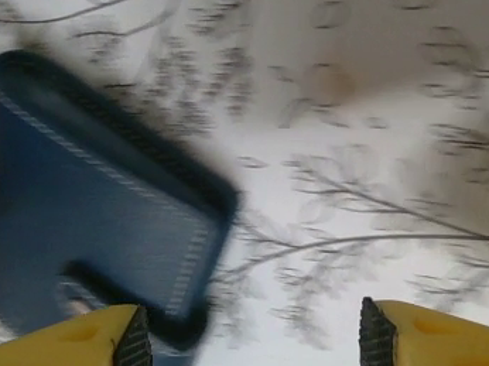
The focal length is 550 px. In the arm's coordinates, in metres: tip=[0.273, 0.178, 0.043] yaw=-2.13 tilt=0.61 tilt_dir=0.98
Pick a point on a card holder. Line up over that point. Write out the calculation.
Card holder: pixel (110, 216)
Spot straight below the gripper: (339, 231)
Error right in the picture ≈ -0.054 m
Error up in the picture ≈ -0.006 m (measured parallel to the ground, though from here the point appears above the landing spot)
Picture right, in the arm's axes = (cos(yaw), sin(yaw)) = (cos(-2.13), sin(-2.13)) = (-0.531, -0.848)
Picture up, in the arm's axes = (-sin(yaw), cos(yaw)) = (0.848, -0.531)
Move = error right × picture right + error up × picture up = -0.054 × (-0.531, -0.848) + (-0.006) × (0.848, -0.531) = (0.024, 0.049) m
Goal = tip + move = (0.273, 0.178) + (0.024, 0.049) = (0.297, 0.227) m
Distance to move = √(0.024² + 0.049²) = 0.055 m
Lined up before moving (within 0.02 m)? 0.055 ≥ 0.02, so no
